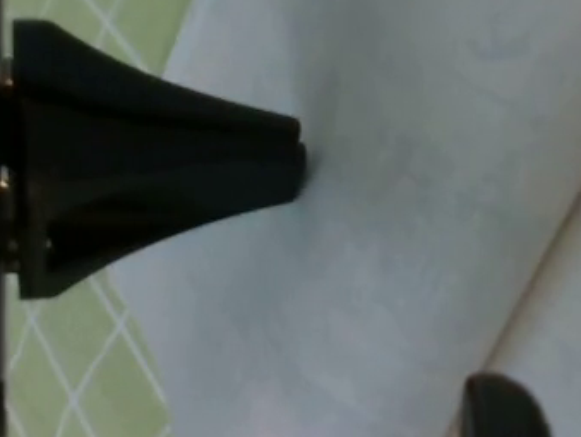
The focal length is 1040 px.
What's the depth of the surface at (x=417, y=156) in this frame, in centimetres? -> That's 25.4 centimetres.
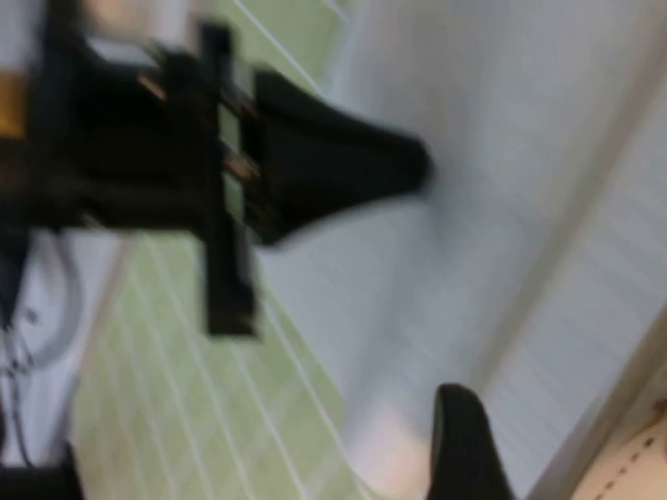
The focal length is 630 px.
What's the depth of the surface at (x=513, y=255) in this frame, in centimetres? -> That's 22.4 centimetres.
